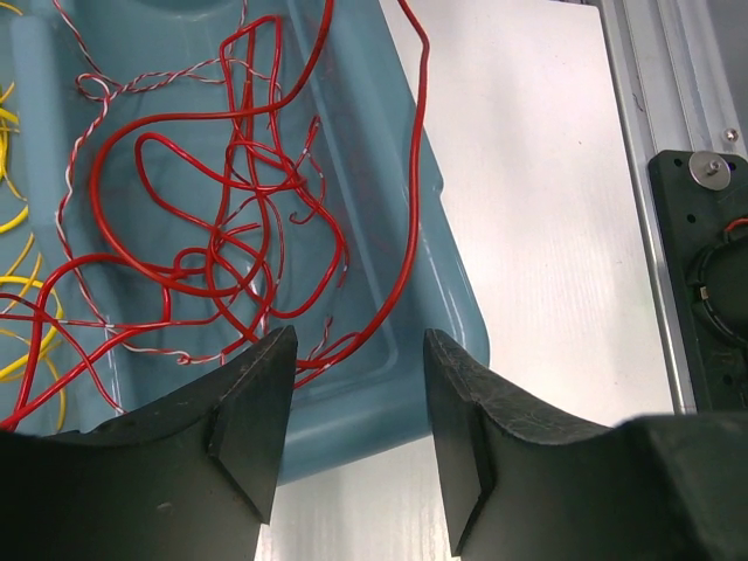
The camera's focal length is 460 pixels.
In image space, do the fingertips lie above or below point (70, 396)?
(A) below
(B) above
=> (B) above
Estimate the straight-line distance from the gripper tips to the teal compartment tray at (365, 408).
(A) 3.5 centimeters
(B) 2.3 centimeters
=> (B) 2.3 centimeters
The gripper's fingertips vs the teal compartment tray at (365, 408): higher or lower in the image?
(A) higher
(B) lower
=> (A) higher
